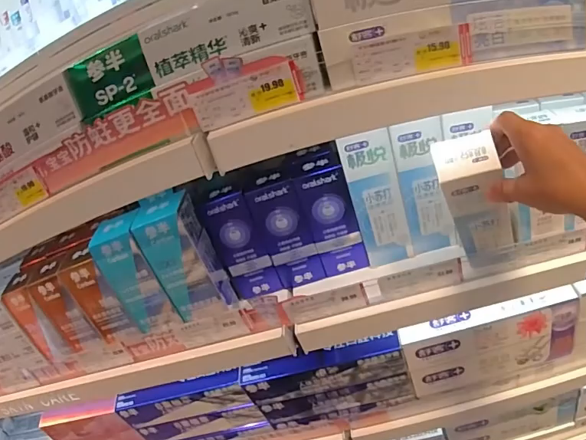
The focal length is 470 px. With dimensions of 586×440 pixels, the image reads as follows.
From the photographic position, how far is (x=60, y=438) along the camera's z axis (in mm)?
702

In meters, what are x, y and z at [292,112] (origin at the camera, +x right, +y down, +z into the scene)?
(-0.003, -0.092, 0.400)

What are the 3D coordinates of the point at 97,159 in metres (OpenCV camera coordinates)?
(-0.193, -0.062, 0.432)

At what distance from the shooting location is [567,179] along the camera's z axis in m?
0.30

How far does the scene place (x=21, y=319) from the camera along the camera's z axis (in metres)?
0.56

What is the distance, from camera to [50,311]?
54.9 cm

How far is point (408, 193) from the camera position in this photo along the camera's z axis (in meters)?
0.52

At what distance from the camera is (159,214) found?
49.1cm

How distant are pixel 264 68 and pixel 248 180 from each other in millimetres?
182

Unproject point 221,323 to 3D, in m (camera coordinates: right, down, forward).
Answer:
(-0.088, 0.118, 0.549)

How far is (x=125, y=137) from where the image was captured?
424 millimetres

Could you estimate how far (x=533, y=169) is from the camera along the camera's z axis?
32.0 cm

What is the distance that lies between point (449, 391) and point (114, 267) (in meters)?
0.49

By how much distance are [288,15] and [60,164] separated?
0.26 m

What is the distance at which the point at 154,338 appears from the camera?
0.57 meters
